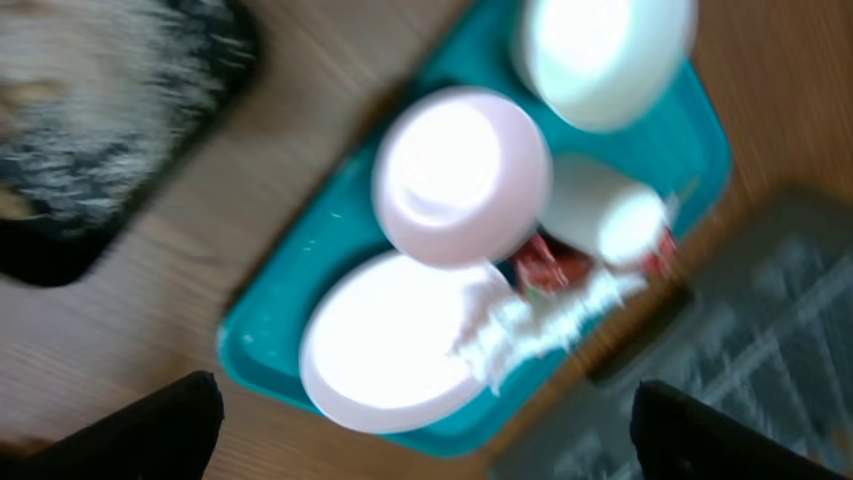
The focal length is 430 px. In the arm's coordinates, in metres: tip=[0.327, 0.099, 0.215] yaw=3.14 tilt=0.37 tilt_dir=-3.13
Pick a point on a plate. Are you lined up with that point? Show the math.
Plate: pixel (387, 350)
Going straight down, the gripper lands at: (304, 152)
Error right in the picture ≈ 0.050 m
Error up in the picture ≈ -0.178 m
Picture right, in the arm's axes = (cos(yaw), sin(yaw)) = (cos(3.14), sin(3.14)) = (-1.000, 0.002)
Picture up, in the arm's axes = (-sin(yaw), cos(yaw)) = (-0.002, -1.000)
Move = error right · picture right + error up · picture up = 0.050 · (-1.000, 0.002) + (-0.178) · (-0.002, -1.000) = (-0.050, 0.178) m
Target = tip + move = (0.327, 0.099) + (-0.050, 0.178) = (0.277, 0.277) m
Distance to move = √((-0.050)² + 0.178²) = 0.185 m
Lined up (within 0.02 m)? 0.185 ≥ 0.02, so no
